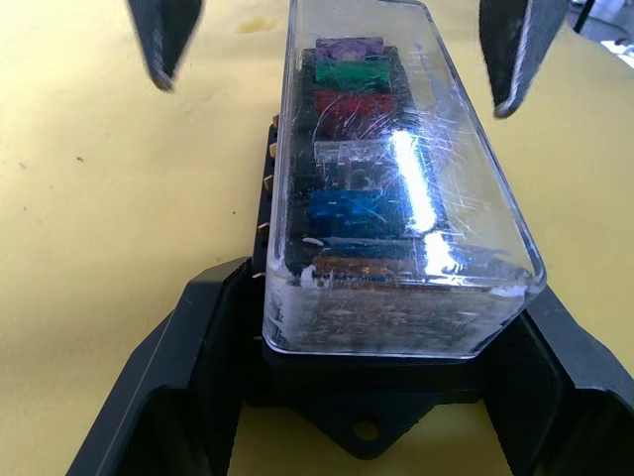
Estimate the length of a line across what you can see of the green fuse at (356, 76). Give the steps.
True size ≈ 1.8 cm
Edges: (316, 76), (388, 76)
Size in the image = 388 - 316 = 72 px
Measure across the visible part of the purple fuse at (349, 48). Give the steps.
True size ≈ 1.9 cm
Edges: (316, 50), (382, 48)
Size in the image = √((382 - 316)² + (50 - 48)²) = 66 px
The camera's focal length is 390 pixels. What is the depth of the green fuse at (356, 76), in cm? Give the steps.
Distance from the camera = focal length · true size / size in the image = 390 · 1.8 / 72 = 9.8 cm
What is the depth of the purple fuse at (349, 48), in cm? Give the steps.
Distance from the camera = focal length · true size / size in the image = 390 · 1.9 / 66 = 11.2 cm
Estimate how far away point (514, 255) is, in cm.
6.2
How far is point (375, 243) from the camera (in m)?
0.062
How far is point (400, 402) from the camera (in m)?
0.075
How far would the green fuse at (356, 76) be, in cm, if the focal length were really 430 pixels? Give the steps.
Distance from the camera = focal length · true size / size in the image = 430 · 1.8 / 72 = 10.8 cm
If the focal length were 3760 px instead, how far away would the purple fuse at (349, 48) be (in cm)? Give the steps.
Distance from the camera = focal length · true size / size in the image = 3760 · 1.9 / 66 = 108.2 cm
